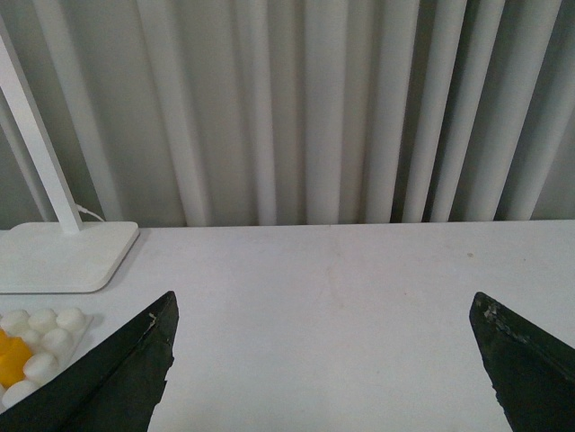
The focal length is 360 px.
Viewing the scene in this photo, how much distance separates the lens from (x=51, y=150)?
495mm

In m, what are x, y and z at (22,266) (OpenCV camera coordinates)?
(-0.371, 0.065, 0.495)

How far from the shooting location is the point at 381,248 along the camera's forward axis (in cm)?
54.5

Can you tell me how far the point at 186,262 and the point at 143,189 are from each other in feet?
0.690

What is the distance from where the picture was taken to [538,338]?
3.07 inches

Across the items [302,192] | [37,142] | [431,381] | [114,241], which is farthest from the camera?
[302,192]

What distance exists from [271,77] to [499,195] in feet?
1.393

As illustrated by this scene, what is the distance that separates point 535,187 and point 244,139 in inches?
19.28

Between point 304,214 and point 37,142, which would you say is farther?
point 304,214

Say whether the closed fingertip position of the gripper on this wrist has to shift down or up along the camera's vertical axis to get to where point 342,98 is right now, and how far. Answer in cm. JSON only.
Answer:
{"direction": "up", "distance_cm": 20.5}

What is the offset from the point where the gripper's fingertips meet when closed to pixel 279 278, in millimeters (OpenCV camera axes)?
(-19, 57, 389)

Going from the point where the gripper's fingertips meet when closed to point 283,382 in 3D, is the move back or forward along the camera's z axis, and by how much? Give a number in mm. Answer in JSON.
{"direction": "forward", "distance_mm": 250}

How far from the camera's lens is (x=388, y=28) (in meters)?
0.493

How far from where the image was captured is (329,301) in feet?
1.472

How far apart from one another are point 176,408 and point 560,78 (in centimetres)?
64.0

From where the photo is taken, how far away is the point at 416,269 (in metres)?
0.500

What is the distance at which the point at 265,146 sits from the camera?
580 mm

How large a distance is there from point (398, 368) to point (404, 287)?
0.430 ft

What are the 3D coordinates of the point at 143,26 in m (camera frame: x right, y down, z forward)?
(-0.201, -0.269, 0.492)

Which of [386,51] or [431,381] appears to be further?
[386,51]

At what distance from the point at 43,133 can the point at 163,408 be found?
0.392 m

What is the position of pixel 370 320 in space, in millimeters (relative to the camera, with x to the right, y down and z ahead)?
(97, 118, 419)

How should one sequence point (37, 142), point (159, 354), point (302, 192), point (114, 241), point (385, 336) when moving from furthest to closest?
point (302, 192) → point (114, 241) → point (37, 142) → point (385, 336) → point (159, 354)

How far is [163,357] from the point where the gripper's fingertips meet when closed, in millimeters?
42

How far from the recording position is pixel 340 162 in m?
0.590

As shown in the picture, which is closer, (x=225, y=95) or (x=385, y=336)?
(x=385, y=336)

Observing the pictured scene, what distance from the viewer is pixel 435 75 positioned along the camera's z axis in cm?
50.8
